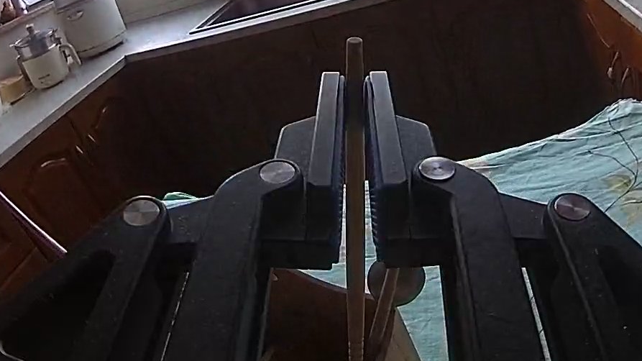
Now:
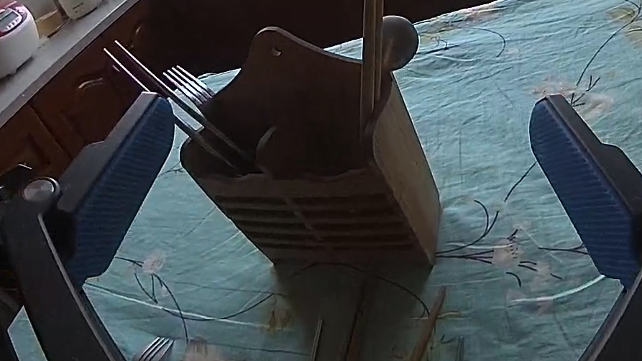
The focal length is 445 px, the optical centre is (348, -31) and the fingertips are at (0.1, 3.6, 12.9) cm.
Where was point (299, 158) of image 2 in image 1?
out of view
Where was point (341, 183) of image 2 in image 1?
out of view
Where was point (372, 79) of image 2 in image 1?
[377, 323]
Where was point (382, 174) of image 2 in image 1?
out of view
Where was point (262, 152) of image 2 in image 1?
out of view
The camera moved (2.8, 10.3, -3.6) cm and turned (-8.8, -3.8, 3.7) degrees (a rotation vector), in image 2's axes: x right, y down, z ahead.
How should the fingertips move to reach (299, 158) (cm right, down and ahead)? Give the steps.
Match in image 1: out of view, so can't triangulate
Depth by eye ≈ 26.4 cm
Right of the camera ≈ -3.1 cm
Down from the camera ≈ 12.1 cm
Offset = (right, down, depth) - fingertips = (-3.1, 12.1, 26.4) - (0.1, 3.6, 12.9) = (-3.2, 8.5, 13.5) cm
Between the fingers? no
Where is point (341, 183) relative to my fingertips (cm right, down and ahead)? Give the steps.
Match in image 1: out of view, so can't triangulate
Depth by eye ≈ 23.8 cm
Right of the camera ≈ -0.4 cm
Down from the camera ≈ 12.5 cm
Offset = (right, down, depth) - fingertips = (-0.4, 12.5, 23.8) - (0.1, 3.6, 12.9) = (-0.5, 8.9, 10.9) cm
Between the fingers? no
